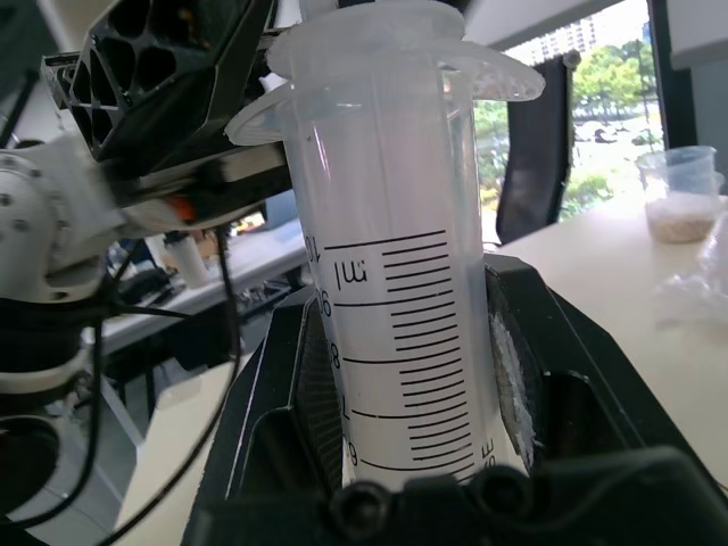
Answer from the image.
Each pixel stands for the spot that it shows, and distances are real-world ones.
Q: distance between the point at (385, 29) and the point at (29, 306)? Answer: 20.5 cm.
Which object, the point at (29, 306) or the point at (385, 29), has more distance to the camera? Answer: The point at (29, 306).
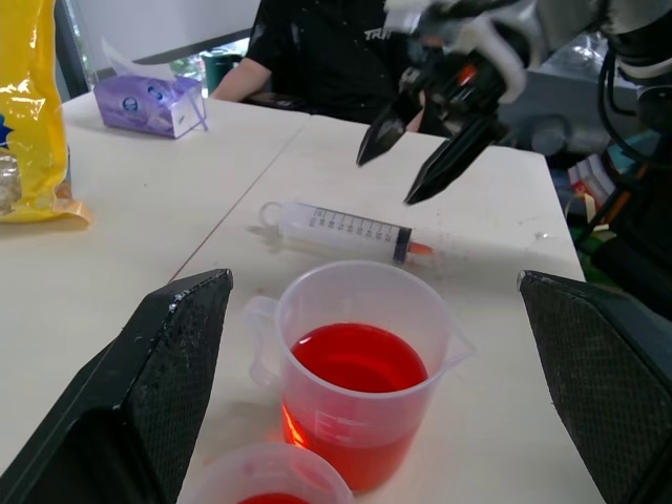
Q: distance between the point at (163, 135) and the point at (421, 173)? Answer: 43.1 cm.
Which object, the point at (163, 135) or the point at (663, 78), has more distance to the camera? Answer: The point at (163, 135).
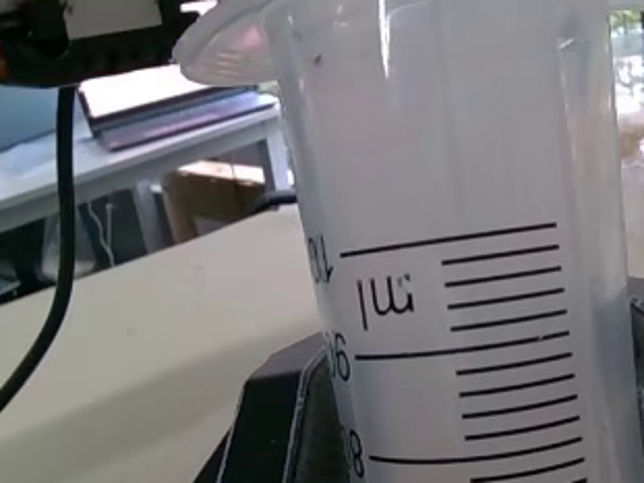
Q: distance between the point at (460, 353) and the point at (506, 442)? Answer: 0.9 cm.
